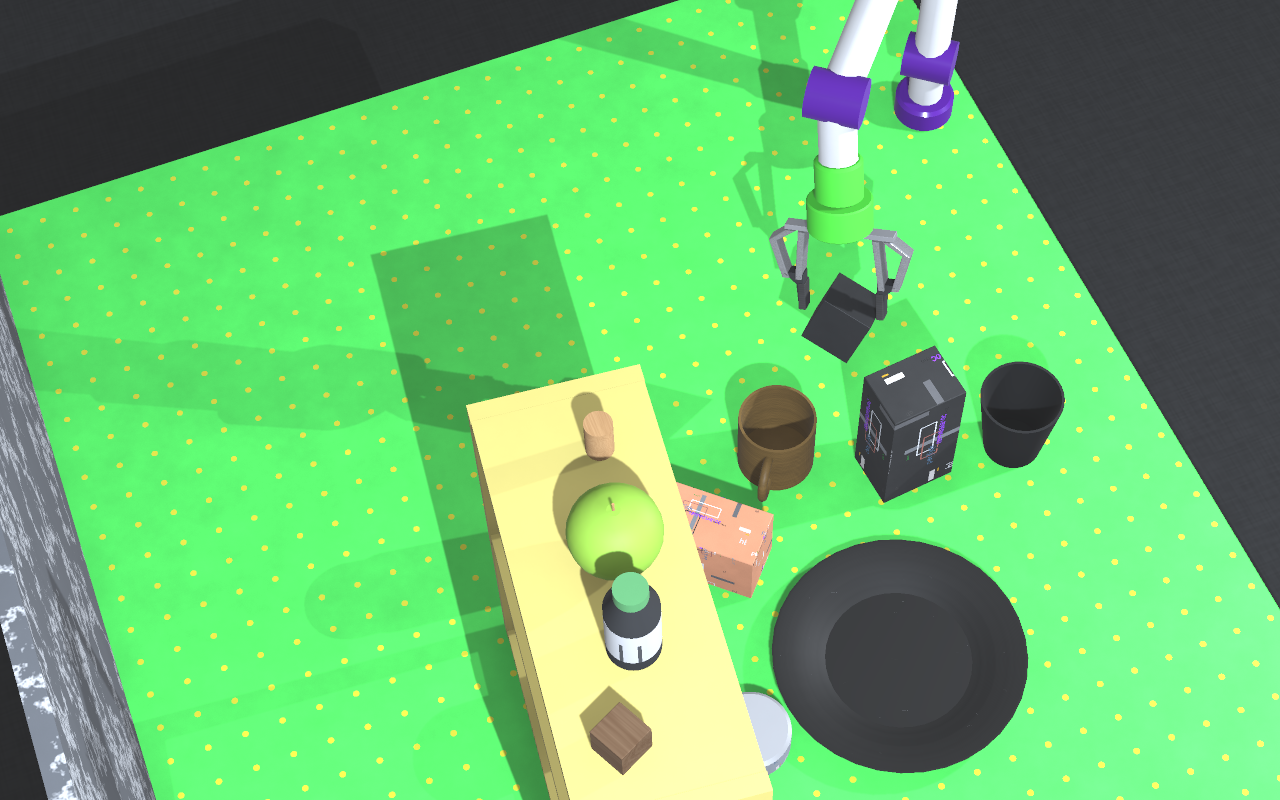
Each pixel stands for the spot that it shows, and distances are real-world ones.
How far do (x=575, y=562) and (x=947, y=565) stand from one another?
61.7cm

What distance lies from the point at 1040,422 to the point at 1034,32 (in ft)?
4.311

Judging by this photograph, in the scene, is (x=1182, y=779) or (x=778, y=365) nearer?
(x=1182, y=779)

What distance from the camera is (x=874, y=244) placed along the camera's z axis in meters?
2.343

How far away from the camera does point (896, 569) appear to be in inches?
95.11

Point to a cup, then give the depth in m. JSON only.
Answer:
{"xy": [1019, 412], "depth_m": 2.505}

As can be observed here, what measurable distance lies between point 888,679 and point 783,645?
0.115 meters

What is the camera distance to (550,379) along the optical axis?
100.90 inches

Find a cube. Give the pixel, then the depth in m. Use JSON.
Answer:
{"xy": [621, 738], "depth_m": 1.809}

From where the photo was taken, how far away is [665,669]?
1.878 metres

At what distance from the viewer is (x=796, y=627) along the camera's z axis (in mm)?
2380

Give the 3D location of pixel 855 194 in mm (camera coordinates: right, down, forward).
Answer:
(222, -212, 2311)

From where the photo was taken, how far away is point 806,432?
2495 mm

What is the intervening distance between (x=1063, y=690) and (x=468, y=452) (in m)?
0.701

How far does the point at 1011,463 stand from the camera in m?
2.477

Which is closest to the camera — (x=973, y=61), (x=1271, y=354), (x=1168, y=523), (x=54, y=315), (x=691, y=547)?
(x=691, y=547)

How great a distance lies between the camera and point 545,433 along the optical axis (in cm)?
199.8

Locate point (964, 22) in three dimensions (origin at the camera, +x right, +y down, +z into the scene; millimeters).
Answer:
(527, -613, 3645)

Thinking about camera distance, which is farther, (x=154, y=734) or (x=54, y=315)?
(x=54, y=315)
